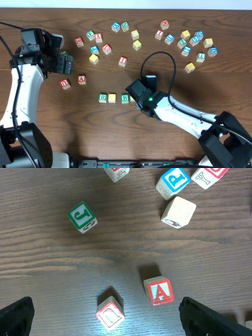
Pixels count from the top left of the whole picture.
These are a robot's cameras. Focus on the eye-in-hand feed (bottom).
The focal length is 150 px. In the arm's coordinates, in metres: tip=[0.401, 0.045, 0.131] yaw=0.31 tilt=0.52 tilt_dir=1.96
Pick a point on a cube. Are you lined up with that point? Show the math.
Cube: pixel (158, 292)
Where the gripper would land: (108, 280)
Error right in the image: about 0.068 m
Error up in the image: about -0.012 m
Image right, in the arm's axes = (cos(yaw), sin(yaw)) = (cos(0.31), sin(0.31)) = (0.952, 0.305)
Image up, in the arm's axes = (-sin(yaw), cos(yaw)) = (-0.305, 0.952)
Move = error right * image right + error up * image up = 0.068 * (0.952, 0.305) + (-0.012) * (-0.305, 0.952) = (0.068, 0.009) m
Target = tip + move = (0.401, 0.045) + (0.068, 0.009) = (0.469, 0.054) m
Distance to move = sqrt(0.068^2 + 0.009^2) = 0.069 m
Lined up (within 0.02 m)? 0.069 >= 0.02, so no
